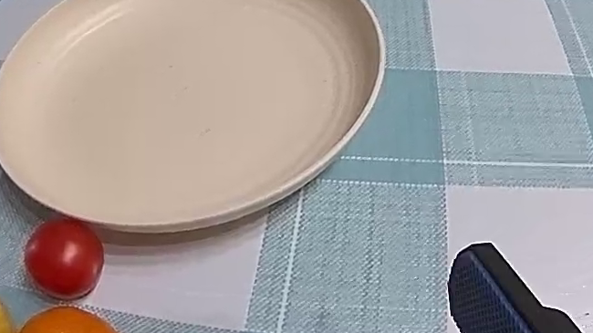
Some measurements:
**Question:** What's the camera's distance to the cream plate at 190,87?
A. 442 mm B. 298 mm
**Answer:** B

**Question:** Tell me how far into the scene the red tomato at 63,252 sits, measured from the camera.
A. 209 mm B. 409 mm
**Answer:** A

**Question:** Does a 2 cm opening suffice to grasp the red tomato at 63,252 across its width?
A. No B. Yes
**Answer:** A

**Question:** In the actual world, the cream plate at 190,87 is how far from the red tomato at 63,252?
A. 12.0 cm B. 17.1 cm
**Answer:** A

